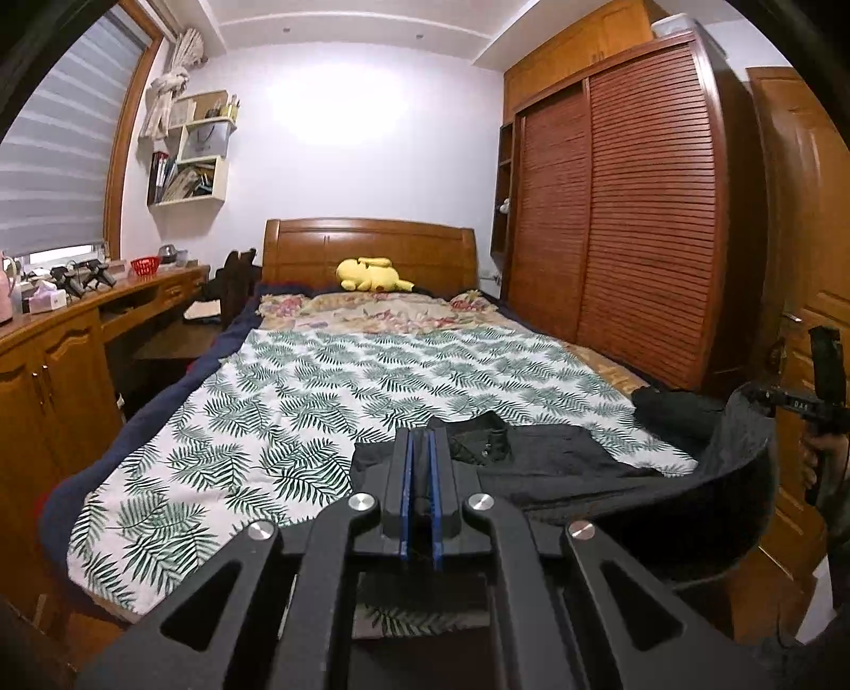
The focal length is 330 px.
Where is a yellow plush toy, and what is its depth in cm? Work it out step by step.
Position in the image: (372, 276)
Endpoints: (335, 273), (399, 275)
Span in pixels = √((399 - 335)² + (275 - 273)²) = 64 px
Real span ≈ 39.5 cm
Distance = focal length × real span / span in pixels = 330 × 39.5 / 64 = 203.7 cm
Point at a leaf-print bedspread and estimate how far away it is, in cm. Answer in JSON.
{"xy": [319, 393], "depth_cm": 76.4}
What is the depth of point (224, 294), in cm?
127.6
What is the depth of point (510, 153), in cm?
200.9
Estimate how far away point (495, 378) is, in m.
0.971
